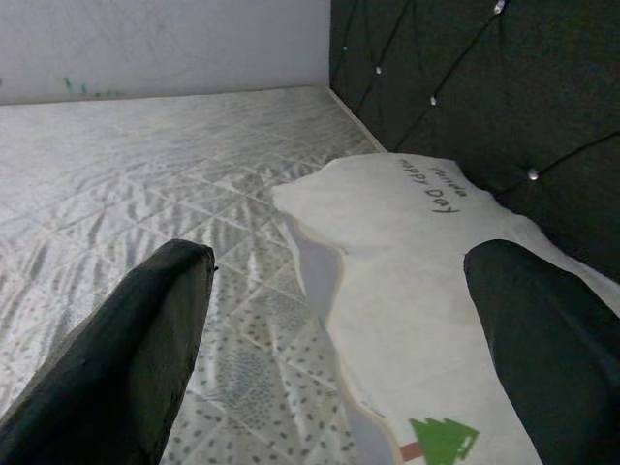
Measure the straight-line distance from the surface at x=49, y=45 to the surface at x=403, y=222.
1204 millimetres
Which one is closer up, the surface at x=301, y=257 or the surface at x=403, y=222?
the surface at x=403, y=222
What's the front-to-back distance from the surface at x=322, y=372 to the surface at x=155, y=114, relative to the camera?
641 millimetres
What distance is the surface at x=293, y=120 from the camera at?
1090 millimetres
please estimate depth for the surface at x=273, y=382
469 millimetres
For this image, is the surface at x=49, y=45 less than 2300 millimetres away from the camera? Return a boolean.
true
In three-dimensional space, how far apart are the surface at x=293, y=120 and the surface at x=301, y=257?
657 millimetres
